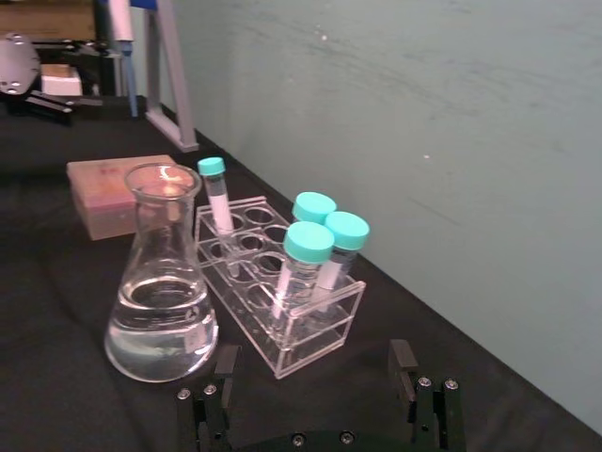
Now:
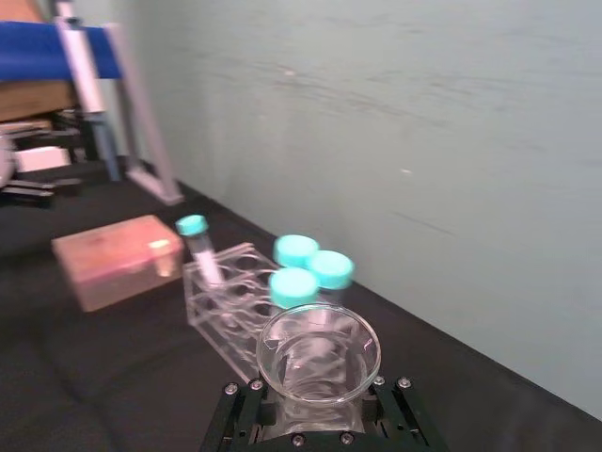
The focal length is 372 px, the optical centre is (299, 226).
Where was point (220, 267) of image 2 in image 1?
[232, 216]
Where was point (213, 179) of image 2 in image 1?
[228, 136]
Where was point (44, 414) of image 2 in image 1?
[44, 327]
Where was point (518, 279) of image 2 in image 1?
[518, 280]
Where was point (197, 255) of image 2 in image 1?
[212, 199]
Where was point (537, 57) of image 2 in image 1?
[587, 57]
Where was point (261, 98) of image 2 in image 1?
[290, 59]
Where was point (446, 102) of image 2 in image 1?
[481, 91]
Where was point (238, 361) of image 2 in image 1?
[238, 310]
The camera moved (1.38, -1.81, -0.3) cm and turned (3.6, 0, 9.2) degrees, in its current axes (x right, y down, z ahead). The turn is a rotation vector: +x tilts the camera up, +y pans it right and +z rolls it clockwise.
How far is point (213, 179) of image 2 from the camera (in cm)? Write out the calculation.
In image 1: (228, 136)
Lens distortion: small
Corrected for the turn = (228, 136) rotated by (-3.6, 0, -9.2) degrees = (217, 173)
Shift in y = 173 - 179 = -6 px, too small to triangulate
Depth ~ 117.5 cm
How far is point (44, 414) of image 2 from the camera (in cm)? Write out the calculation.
In image 1: (44, 327)
Lens distortion: small
Corrected for the turn = (44, 327) rotated by (-3.6, 0, -9.2) degrees = (60, 393)
Shift in y = 393 - 414 = -21 px
Pixels from centre = 393 - 226 = 167 px
Depth = (focal length * move down - pixels from centre * move ahead) / shift = (372 * (-1.81) - 167 * (-0.3)) / (-21) = (-673.32 - (-50.1)) / (-21) = -623.22 / (-21) = 29.7 cm
